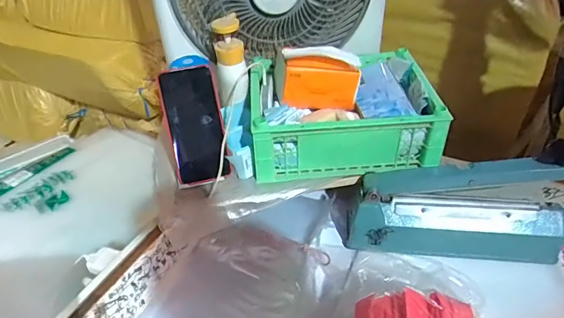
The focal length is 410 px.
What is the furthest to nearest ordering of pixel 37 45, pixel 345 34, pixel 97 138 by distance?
pixel 37 45
pixel 97 138
pixel 345 34

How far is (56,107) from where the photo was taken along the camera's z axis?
1424 mm

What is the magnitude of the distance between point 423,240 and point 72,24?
1.049m

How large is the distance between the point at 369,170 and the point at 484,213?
17.8 centimetres

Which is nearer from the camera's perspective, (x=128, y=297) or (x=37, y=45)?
(x=128, y=297)

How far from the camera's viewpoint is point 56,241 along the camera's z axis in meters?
0.813

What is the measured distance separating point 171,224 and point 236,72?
264 millimetres

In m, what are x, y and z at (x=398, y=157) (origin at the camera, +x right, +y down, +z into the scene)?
(0.180, -0.002, 0.635)

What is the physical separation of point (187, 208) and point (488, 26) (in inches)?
29.81

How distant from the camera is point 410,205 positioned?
611 mm

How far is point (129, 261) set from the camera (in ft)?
1.738

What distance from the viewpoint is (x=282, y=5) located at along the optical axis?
26.13 inches

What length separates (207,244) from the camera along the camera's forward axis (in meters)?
0.661

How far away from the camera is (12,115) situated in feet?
4.846

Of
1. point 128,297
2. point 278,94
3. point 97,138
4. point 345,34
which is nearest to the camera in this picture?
point 128,297

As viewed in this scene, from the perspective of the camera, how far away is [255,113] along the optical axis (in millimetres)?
595

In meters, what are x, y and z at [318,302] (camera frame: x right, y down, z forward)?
(0.052, 0.203, 0.579)

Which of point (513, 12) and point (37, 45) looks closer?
point (513, 12)

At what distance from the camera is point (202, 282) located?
1.973 feet

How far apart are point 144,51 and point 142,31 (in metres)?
0.051

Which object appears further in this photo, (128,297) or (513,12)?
(513,12)

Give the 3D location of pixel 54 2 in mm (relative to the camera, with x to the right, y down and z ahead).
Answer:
(-608, -419, 1095)

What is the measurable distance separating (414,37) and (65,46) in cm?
96.1
